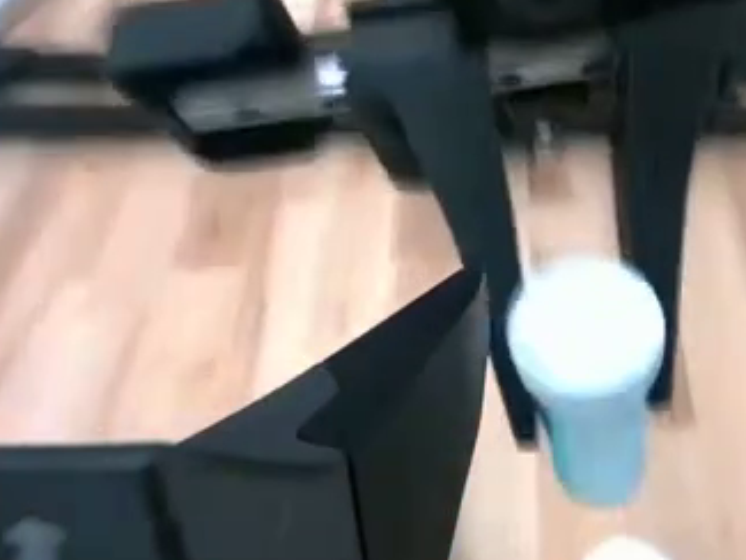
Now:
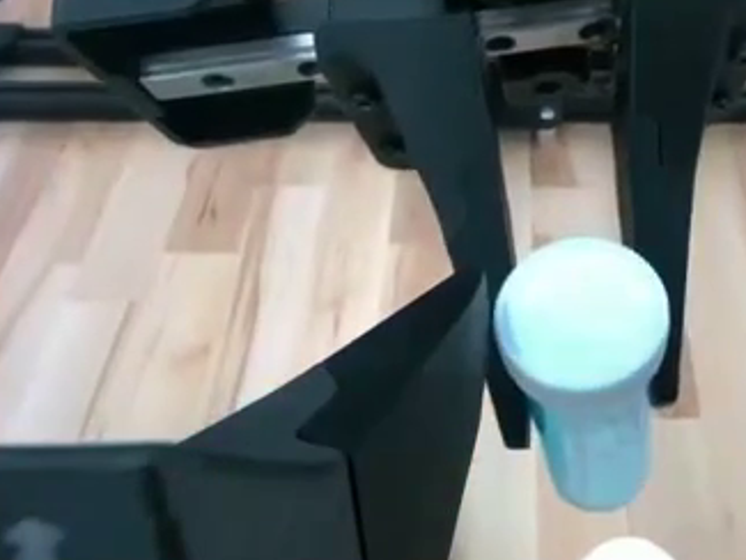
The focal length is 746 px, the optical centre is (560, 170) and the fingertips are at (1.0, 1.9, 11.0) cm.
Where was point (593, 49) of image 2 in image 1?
[593, 82]
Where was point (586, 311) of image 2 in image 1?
[588, 321]
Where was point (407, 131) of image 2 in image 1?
[424, 160]
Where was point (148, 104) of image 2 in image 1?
[184, 136]
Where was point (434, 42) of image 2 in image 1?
[449, 79]
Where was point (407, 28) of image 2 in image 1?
[424, 68]
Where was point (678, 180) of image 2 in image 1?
[672, 200]
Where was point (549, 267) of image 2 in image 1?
[555, 282]
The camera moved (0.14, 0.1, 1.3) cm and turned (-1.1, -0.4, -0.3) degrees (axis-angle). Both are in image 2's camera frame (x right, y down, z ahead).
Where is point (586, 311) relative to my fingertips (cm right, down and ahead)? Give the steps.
Match in image 1: (588, 321)
Lens distortion: small, but there's too little parallax to triangulate reliably
Depth by eye ≈ 10.9 cm
Right of the camera = (x - centre x) · depth / focal length = (586 - 560) · 10.9 / 746 = 0.4 cm
Down from the camera = (y - centre y) · depth / focal length = (311 - 170) · 10.9 / 746 = 2.1 cm
From the fingertips = (right, down, depth) - fingertips = (0.4, 2.1, 10.9) - (1.0, 1.9, 11.0) = (-0.6, 0.2, -0.1) cm
Is that point where the fingertips would close? yes
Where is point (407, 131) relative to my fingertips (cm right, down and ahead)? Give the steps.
Match in image 1: (424, 160)
Lens distortion: small
Corrected for the turn = (424, 160) rotated by (1.1, 0.4, 0.3) degrees = (429, 145)
Shift in x = 429 - 407 = 22 px
Pixels from centre = 429 - 560 = -131 px
Depth = (focal length · move right - pixels from centre · move ahead) / shift = (746 · 0.14 - (-131) · 1.3) / 22 = (104.44 - (-170.3)) / 22 = 274.74 / 22 = 12.5 cm
Right of the camera = (x - centre x) · depth / focal length = (407 - 560) · 12.5 / 746 = -2.6 cm
Down from the camera = (y - centre y) · depth / focal length = (131 - 170) · 12.5 / 746 = -0.7 cm
From the fingertips = (right, down, depth) - fingertips = (-2.6, -0.7, 12.5) - (1.0, 1.9, 11.0) = (-3.6, -2.6, 1.5) cm
Is that point where the fingertips would close? no
